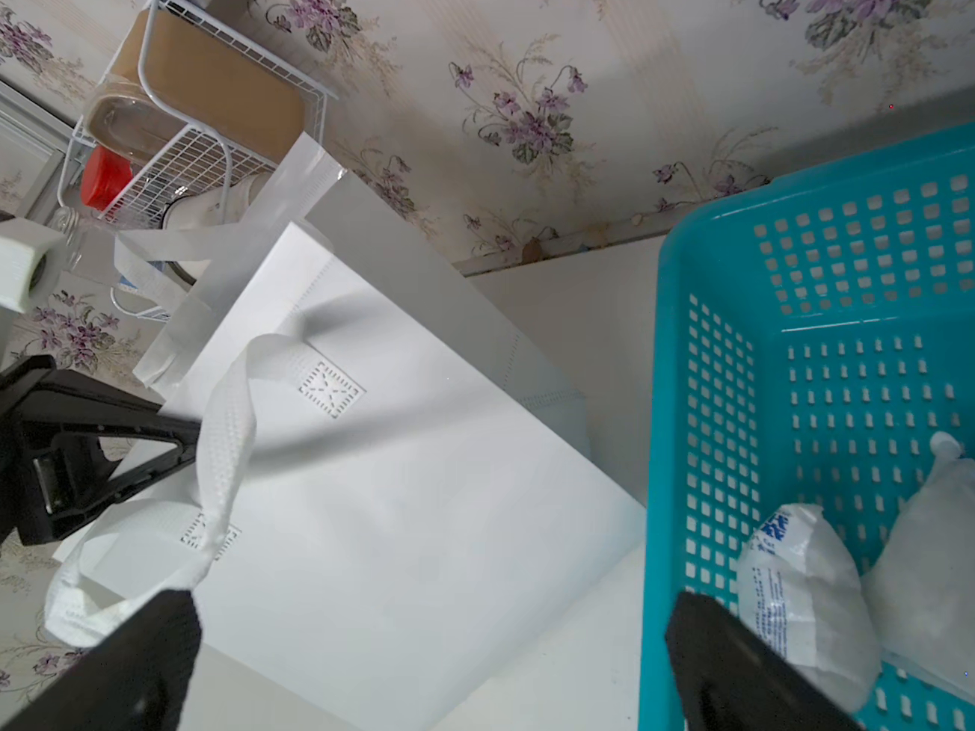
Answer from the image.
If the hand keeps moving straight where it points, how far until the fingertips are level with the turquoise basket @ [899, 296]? 22.0cm
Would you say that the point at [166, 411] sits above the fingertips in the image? yes
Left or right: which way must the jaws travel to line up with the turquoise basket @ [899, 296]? right
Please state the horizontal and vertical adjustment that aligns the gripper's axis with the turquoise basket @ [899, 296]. right by 28.5cm, down by 2.9cm
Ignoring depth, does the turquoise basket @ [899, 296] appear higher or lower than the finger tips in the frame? higher
